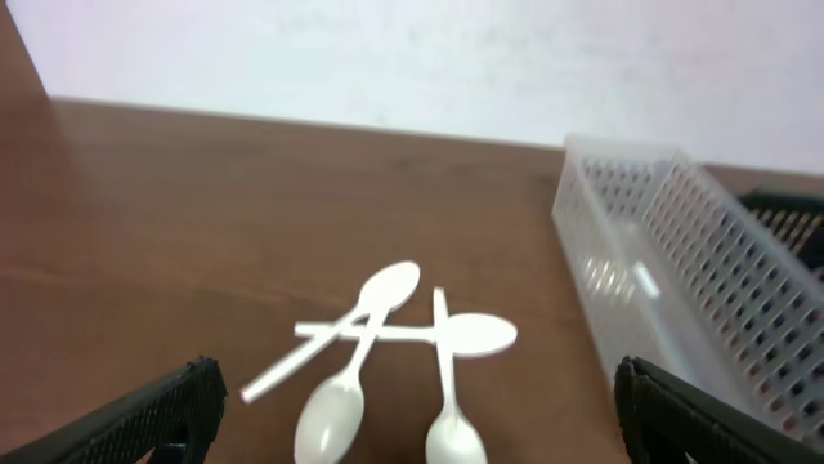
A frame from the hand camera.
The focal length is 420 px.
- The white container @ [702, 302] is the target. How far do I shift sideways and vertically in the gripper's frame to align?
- Right: 25.3 centimetres and down: 14.3 centimetres
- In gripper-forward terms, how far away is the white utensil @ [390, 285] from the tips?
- ~22.4 centimetres
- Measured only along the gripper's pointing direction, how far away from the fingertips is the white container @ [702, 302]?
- ~22.9 centimetres
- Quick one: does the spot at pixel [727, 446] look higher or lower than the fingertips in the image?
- Lower
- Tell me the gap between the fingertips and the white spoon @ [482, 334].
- ~23.5 centimetres
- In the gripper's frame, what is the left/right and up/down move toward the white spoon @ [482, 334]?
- Right: 5.2 centimetres and down: 13.8 centimetres
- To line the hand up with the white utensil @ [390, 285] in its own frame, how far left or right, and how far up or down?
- Left: 1.9 centimetres and down: 12.1 centimetres
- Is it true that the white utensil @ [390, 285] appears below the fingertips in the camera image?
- No
